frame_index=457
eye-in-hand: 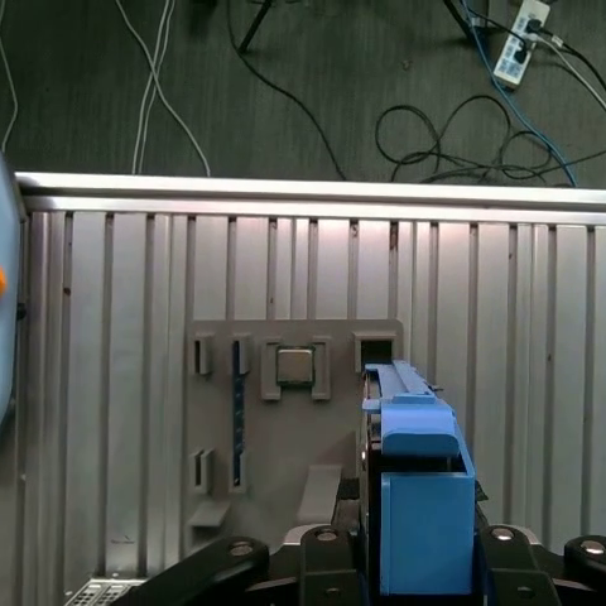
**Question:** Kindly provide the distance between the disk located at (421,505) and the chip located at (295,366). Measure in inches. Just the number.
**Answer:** 14.6

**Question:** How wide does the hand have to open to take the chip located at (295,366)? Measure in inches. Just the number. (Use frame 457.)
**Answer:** 1.4

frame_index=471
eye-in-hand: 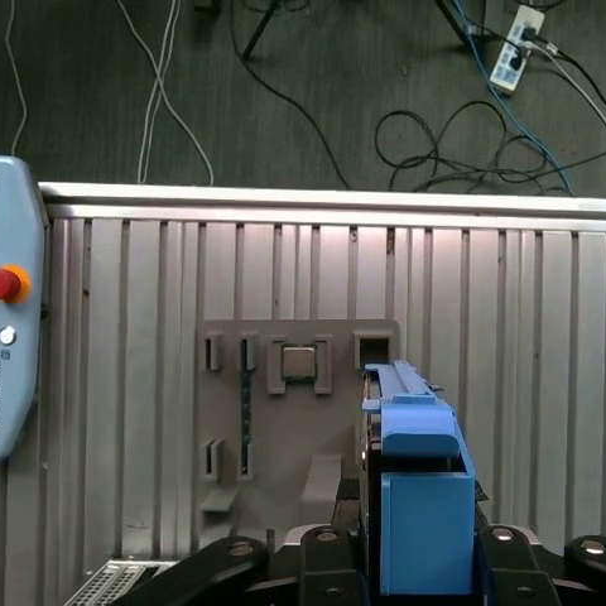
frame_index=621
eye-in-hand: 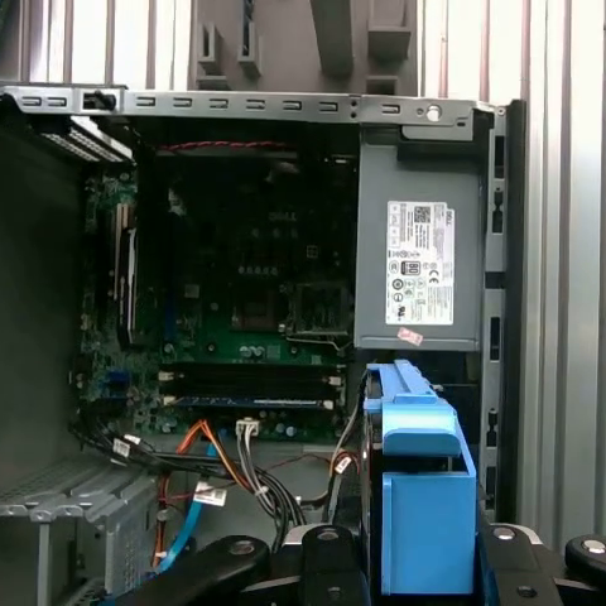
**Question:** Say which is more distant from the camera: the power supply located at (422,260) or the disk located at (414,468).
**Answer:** power supply

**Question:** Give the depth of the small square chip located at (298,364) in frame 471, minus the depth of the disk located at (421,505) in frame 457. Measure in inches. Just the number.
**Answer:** 15.6

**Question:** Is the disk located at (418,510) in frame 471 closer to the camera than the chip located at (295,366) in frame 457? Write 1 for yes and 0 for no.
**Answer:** 1

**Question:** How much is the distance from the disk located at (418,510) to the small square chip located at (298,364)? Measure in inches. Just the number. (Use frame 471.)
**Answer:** 16.1

